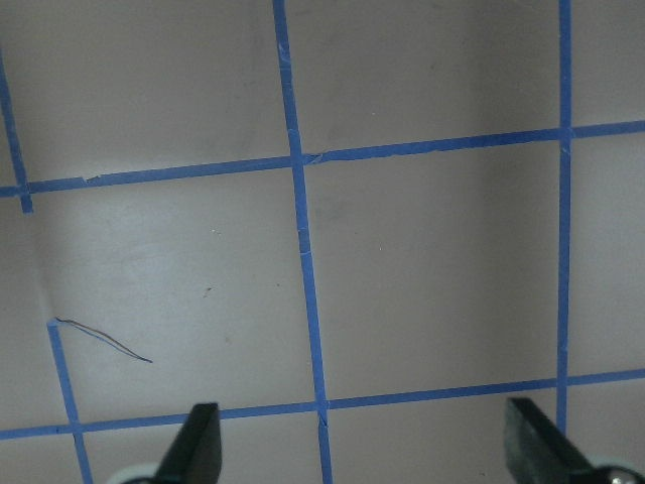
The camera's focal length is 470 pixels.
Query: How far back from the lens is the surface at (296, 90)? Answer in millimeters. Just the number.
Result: 403
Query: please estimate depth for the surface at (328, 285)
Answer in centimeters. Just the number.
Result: 43.9
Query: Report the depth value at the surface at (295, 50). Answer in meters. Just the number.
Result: 0.396
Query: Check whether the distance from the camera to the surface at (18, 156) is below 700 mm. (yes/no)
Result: Yes
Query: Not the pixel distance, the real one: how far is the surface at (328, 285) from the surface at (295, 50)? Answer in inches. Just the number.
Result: 8.2
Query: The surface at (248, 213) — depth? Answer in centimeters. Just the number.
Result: 42.4
